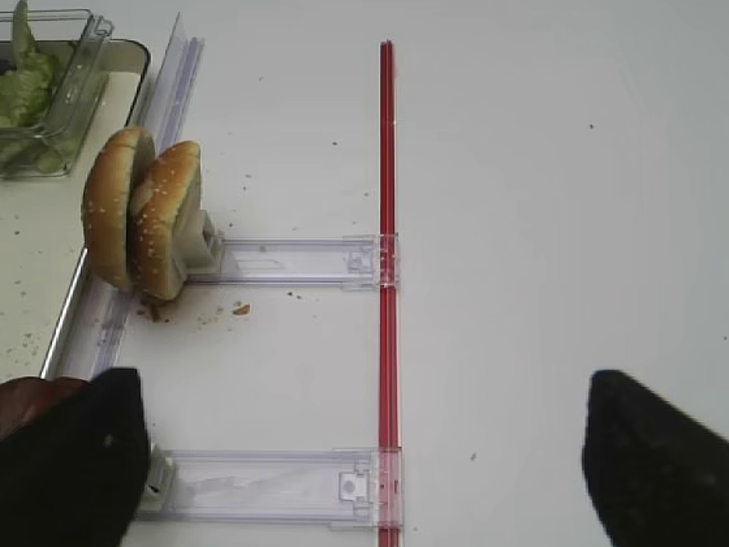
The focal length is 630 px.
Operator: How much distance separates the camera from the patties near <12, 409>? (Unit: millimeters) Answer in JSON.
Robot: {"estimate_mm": 284}
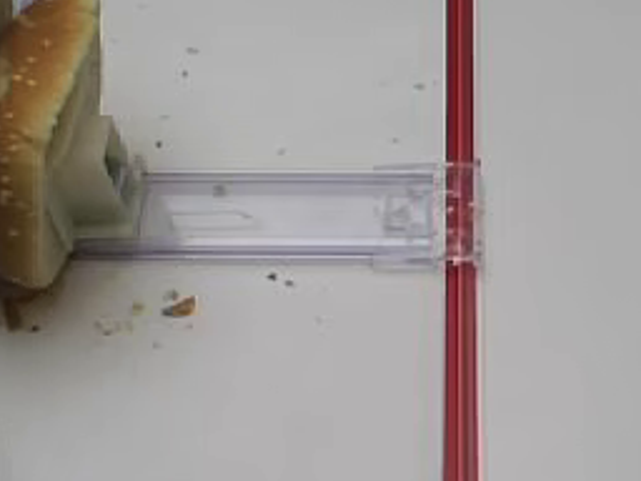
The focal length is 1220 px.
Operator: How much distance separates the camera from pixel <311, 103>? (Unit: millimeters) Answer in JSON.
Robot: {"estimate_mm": 439}
